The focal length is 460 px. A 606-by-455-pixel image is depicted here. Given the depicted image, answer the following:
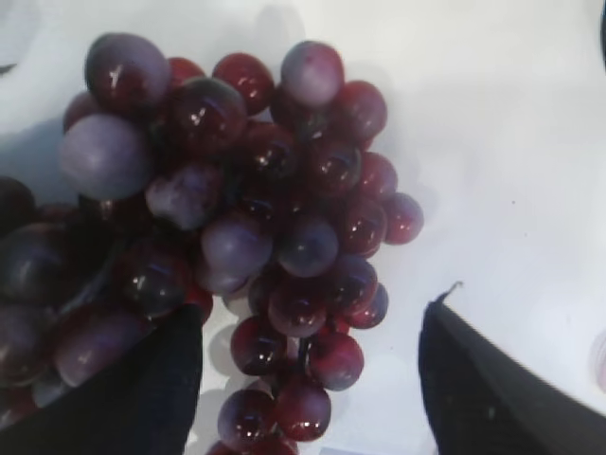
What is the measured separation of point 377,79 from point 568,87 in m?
0.09

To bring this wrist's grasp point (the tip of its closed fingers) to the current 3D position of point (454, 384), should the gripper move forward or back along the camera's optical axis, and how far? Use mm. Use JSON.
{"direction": "back", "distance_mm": 23}

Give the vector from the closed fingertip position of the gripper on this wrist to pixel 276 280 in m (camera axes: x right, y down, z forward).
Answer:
(-0.011, -0.010, 0.027)

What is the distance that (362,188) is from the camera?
0.462 feet

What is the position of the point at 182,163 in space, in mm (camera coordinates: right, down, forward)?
(-28, -11, 106)

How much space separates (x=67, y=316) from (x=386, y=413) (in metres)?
0.14

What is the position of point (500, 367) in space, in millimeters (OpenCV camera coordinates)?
(36, 29, 87)

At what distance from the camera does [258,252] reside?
118mm

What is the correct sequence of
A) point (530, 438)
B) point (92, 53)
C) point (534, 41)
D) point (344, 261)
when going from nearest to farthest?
point (530, 438) → point (92, 53) → point (344, 261) → point (534, 41)

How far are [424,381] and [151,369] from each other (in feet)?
0.22

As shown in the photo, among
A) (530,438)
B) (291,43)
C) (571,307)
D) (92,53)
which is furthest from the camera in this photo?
(571,307)

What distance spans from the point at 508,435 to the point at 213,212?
2.94 inches

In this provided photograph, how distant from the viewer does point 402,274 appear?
0.19 metres

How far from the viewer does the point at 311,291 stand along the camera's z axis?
0.14 metres

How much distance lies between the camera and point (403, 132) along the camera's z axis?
7.35 inches

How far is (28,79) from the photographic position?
14.9 centimetres

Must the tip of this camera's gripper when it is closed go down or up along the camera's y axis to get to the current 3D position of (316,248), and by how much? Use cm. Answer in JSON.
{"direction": "up", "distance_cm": 2.1}

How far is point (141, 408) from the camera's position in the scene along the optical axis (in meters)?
0.08

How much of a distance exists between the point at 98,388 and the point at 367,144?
0.10 m

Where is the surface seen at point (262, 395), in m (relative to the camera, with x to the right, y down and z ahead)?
(-0.014, 0.061, 0.156)

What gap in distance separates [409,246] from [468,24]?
0.305 feet

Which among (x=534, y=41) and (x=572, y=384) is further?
(x=572, y=384)

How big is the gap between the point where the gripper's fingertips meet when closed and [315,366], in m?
0.04

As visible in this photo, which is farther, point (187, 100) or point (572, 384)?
point (572, 384)

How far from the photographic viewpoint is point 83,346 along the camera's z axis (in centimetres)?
10.2

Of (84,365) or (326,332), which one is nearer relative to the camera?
(84,365)

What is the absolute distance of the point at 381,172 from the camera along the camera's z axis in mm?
144
